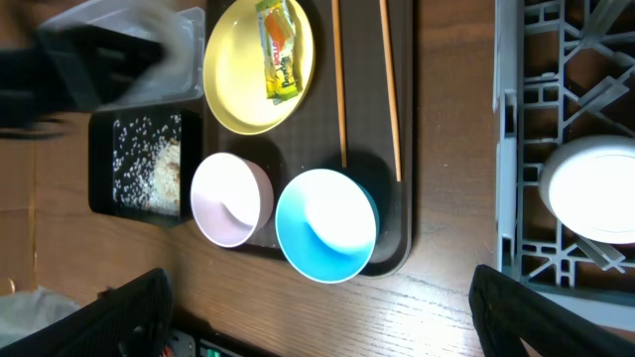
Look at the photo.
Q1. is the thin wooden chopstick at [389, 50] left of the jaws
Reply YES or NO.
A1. NO.

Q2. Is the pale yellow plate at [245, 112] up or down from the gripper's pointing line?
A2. down

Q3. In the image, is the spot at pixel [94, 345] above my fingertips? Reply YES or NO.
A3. NO.

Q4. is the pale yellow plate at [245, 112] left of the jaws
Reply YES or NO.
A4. YES.

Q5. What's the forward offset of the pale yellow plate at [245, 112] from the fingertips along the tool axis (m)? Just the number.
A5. 0.369

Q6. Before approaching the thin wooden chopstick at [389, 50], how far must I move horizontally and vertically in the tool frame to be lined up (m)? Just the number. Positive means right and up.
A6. 0.077, 0.052

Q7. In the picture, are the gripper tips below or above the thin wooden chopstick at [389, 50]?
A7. Below.

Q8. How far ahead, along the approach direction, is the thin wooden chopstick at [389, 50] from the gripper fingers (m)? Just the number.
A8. 0.293

